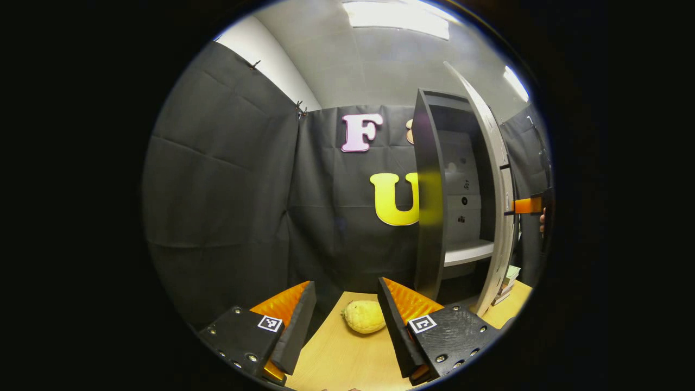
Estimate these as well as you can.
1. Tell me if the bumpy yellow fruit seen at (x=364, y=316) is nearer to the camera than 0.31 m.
No
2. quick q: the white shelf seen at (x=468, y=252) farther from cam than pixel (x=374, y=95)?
No
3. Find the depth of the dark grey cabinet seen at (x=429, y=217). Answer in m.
0.58
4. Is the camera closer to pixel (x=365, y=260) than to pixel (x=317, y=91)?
Yes
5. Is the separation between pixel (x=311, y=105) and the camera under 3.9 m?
Yes
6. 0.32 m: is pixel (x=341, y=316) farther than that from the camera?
Yes
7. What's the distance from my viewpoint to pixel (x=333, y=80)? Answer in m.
2.34
